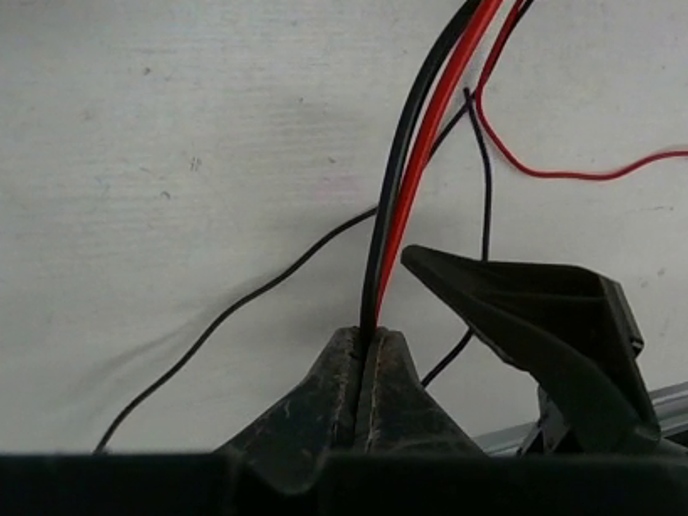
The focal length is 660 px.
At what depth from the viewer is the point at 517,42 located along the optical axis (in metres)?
0.344

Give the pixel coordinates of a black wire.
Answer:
(399, 128)

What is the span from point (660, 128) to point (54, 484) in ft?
1.425

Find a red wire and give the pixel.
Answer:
(460, 63)

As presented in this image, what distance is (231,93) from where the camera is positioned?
0.995 feet

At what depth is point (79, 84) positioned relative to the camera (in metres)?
0.281

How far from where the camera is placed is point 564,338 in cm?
23.3

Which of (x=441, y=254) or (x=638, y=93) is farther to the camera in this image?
(x=638, y=93)

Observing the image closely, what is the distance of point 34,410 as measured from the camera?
12.95 inches

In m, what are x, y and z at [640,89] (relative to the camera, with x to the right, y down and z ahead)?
(0.178, -0.101, 0.384)

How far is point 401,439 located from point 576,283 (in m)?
0.192

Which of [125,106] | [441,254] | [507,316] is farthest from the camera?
[125,106]

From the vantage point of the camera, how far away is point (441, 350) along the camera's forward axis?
406mm

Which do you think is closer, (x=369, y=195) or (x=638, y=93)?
(x=369, y=195)

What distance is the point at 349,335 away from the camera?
0.454 feet

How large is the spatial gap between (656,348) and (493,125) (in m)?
0.244

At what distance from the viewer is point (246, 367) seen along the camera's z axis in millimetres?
361

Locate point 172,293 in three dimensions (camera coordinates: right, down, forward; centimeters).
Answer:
(-8.3, 1.7, 33.1)

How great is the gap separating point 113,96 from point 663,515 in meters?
0.292
